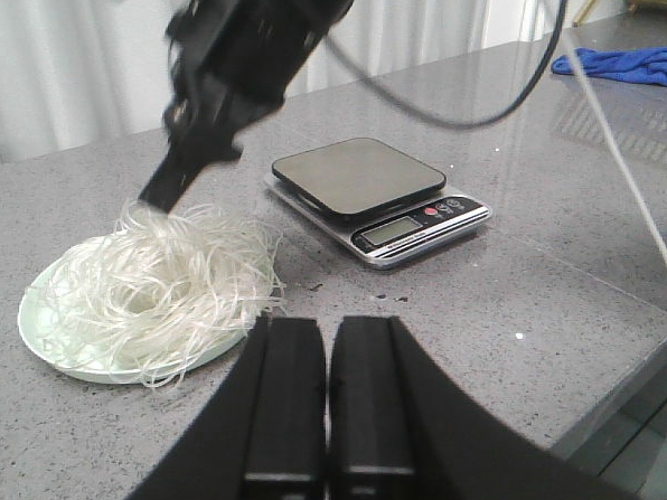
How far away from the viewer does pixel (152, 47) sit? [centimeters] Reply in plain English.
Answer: The distance from the camera to pixel (152, 47) is 73.7 centimeters.
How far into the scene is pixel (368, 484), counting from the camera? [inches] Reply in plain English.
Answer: From where the picture was taken, pixel (368, 484) is about 3.0 inches away.
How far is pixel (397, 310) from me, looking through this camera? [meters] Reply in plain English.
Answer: Pixel (397, 310) sits 0.424 meters from the camera.
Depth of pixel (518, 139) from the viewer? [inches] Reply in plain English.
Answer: Relative to the camera, pixel (518, 139) sits at a depth of 28.0 inches.
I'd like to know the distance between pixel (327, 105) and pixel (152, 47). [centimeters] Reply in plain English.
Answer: As the crow flies, pixel (327, 105) to pixel (152, 47) is 26.5 centimeters.
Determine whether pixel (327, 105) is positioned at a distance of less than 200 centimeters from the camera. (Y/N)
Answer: Y.
